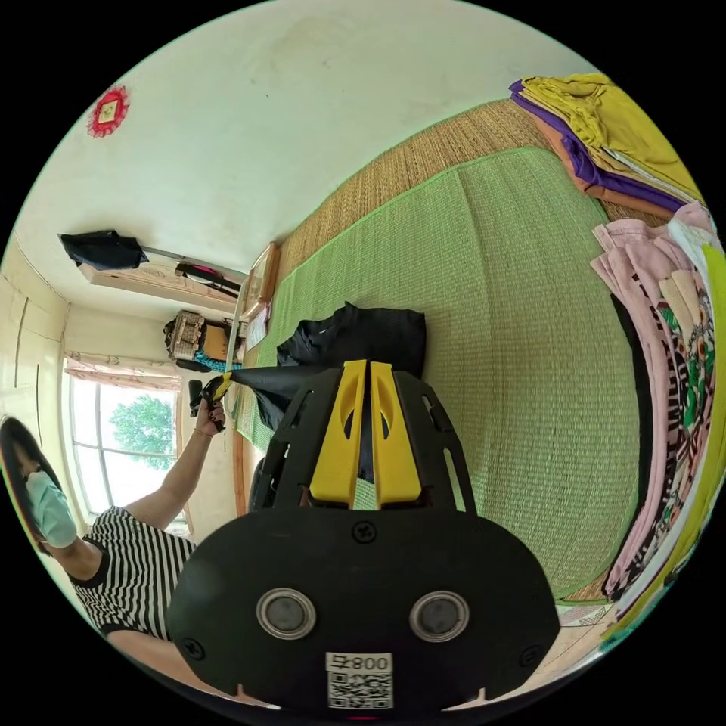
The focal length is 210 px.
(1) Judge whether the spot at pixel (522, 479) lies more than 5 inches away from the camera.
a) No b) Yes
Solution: b) Yes
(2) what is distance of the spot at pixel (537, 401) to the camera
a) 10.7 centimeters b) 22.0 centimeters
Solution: b) 22.0 centimeters
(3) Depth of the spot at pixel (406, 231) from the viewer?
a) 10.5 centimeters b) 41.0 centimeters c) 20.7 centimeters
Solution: b) 41.0 centimeters
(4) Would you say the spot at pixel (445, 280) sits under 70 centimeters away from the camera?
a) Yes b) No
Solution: a) Yes
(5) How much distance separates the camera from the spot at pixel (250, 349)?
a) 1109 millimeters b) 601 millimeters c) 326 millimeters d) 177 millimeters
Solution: a) 1109 millimeters
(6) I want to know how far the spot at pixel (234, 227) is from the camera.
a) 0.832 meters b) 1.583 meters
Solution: a) 0.832 meters
